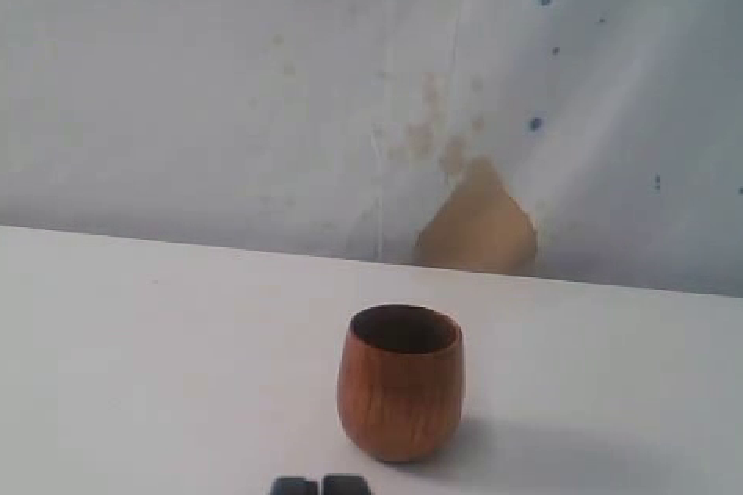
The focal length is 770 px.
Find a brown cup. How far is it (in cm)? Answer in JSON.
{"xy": [400, 381], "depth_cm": 42.3}
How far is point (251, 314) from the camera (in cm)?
64.2
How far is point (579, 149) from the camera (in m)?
0.700
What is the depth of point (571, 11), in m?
0.649
